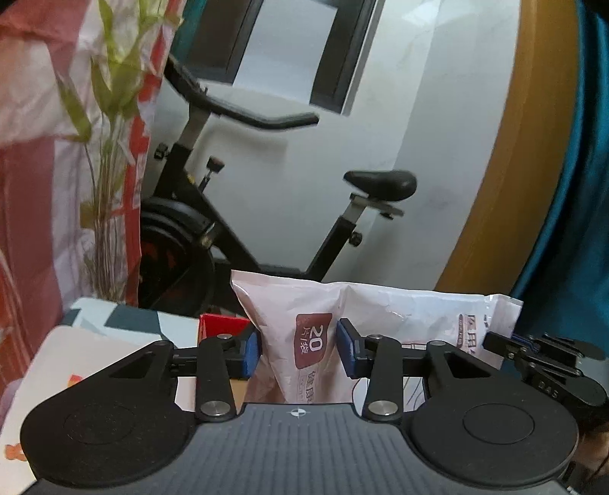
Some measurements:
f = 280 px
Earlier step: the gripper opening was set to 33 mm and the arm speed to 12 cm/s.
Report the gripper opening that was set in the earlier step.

The gripper opening was set to 33 mm.

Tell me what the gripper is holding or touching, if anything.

It appears to be holding a pale pink packet between its blue-tipped fingers.

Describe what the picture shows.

A black gripper is at a pale pink packet, with a black exercise bike, a patterned red and white curtain or cloth with green leaves, and a teal curtain behind it.

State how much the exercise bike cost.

Can't tell from the photo.

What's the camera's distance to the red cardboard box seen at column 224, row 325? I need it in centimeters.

34.2 cm

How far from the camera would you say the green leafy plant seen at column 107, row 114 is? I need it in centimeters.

38.6 cm

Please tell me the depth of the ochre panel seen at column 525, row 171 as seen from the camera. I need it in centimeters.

58.1 cm

